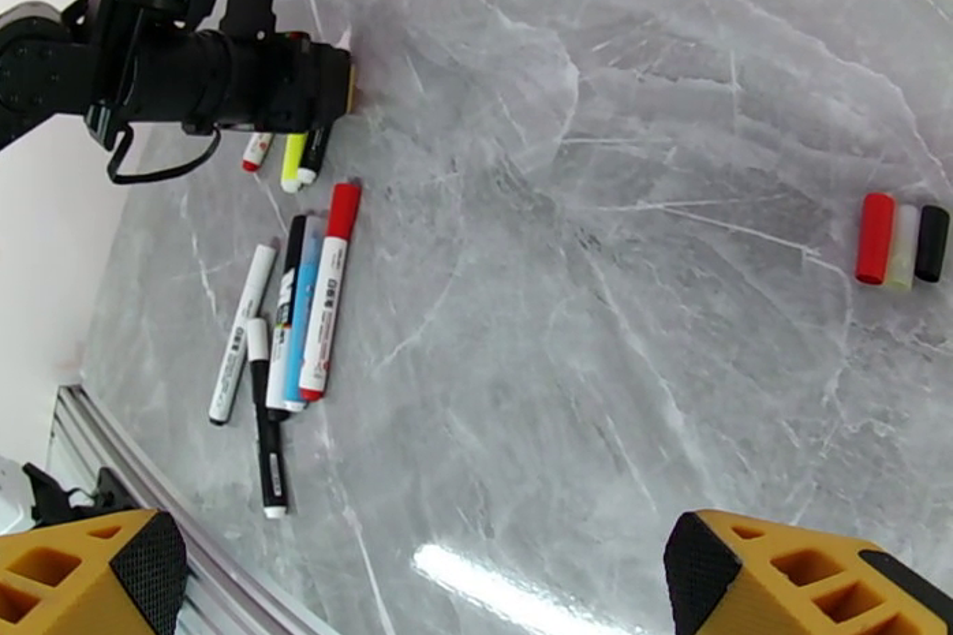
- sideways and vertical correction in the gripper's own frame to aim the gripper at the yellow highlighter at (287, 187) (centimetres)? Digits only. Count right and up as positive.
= -10.5, -6.1
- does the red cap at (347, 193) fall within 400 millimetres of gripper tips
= Yes.
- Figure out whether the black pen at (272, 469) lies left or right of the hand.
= left
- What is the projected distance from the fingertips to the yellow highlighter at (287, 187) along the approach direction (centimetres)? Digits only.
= 35.9
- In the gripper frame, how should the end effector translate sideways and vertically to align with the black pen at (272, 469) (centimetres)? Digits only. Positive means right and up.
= -10.3, -20.4
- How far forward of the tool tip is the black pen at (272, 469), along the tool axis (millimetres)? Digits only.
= 205
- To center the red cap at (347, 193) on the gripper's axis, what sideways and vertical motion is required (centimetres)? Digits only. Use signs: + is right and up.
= -5.1, -4.8
